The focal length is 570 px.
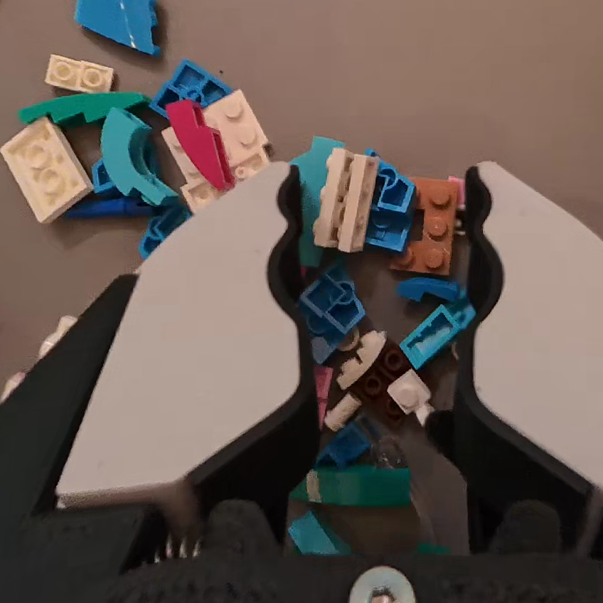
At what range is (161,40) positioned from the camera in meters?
0.154

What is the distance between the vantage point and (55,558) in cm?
6.6

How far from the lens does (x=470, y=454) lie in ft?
0.250

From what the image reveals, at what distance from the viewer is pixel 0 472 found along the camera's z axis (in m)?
0.074

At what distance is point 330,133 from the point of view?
0.149 metres

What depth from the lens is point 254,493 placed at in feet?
0.253
